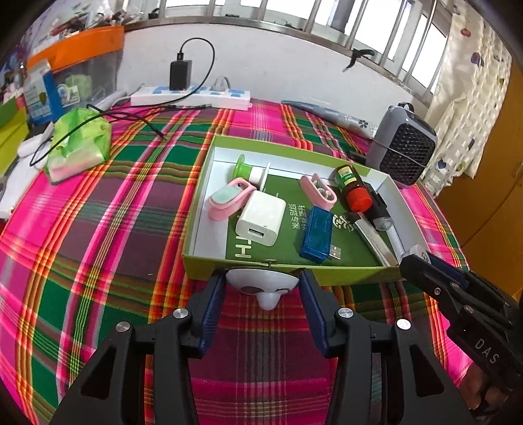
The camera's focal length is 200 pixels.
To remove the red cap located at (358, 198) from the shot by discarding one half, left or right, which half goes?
Right.
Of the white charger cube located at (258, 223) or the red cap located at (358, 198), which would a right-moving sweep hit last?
The red cap.
